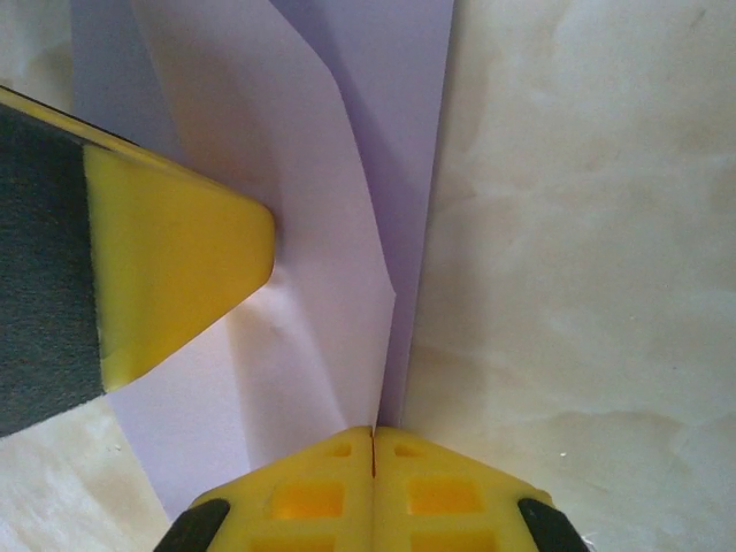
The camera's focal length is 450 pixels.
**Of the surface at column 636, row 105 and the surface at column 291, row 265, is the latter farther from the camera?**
yes

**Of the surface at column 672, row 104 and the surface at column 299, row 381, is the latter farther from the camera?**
yes

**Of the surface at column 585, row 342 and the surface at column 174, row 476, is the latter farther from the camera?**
yes

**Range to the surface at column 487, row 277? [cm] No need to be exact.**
8

